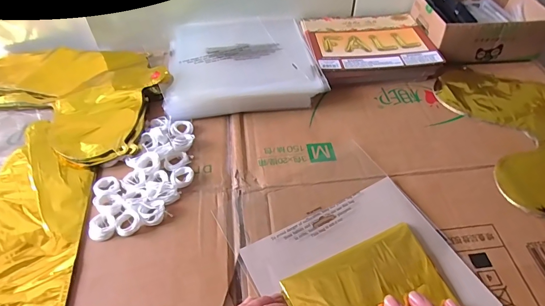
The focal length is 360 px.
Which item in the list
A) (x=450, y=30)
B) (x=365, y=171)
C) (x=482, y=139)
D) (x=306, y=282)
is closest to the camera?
(x=306, y=282)

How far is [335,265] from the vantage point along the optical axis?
35.1cm

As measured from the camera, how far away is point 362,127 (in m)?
0.493

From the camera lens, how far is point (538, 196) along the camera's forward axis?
41.1cm

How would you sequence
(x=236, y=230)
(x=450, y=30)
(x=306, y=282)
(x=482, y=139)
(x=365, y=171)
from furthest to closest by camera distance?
(x=450, y=30) > (x=482, y=139) > (x=365, y=171) > (x=236, y=230) > (x=306, y=282)

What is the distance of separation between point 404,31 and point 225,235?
0.468 m

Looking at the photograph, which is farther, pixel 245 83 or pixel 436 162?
pixel 245 83

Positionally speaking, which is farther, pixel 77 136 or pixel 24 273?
pixel 77 136

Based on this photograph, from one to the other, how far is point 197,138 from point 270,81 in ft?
0.445

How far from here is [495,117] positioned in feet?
1.651

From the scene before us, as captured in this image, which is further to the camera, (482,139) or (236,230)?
(482,139)

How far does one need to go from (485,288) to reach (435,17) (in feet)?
1.389

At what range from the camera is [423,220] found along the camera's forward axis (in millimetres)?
388

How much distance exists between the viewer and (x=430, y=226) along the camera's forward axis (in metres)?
0.383

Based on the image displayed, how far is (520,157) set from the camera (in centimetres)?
44.5

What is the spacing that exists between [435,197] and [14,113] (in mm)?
591

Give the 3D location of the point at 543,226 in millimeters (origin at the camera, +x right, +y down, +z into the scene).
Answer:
(293, 80, 388)

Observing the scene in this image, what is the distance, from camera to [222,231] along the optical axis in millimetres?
388

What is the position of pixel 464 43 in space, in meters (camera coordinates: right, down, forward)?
(0.304, -0.173, 0.570)

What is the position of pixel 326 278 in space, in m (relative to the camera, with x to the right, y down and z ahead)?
(0.052, 0.120, 0.345)

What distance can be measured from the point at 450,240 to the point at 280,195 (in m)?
0.187

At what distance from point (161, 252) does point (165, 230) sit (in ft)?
0.089

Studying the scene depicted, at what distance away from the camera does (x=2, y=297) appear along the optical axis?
33.6 cm
